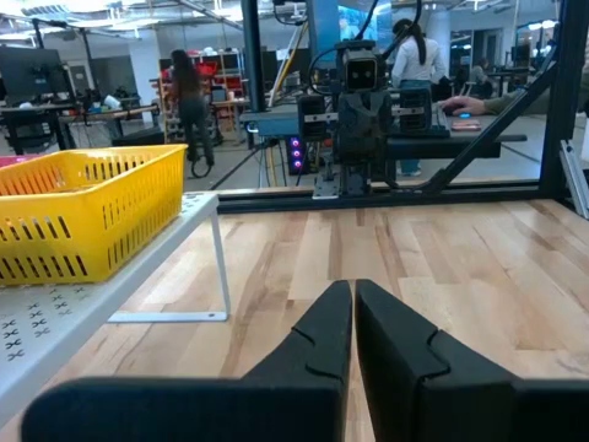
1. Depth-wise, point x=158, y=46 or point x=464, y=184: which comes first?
point x=464, y=184
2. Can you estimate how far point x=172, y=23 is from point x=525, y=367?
4.81 m
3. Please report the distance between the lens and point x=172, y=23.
4.31 m
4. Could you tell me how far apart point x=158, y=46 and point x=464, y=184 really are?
4.42 m
